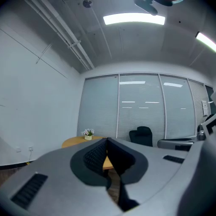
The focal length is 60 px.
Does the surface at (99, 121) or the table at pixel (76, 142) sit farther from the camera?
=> surface at (99, 121)
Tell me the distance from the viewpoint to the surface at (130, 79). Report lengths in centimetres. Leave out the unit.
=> 152.7
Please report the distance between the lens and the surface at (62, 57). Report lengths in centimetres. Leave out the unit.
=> 116.6
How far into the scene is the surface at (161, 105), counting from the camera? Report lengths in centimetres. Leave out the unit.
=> 122.5
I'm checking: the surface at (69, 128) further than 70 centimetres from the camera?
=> yes
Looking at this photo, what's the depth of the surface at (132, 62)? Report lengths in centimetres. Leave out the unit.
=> 160.9
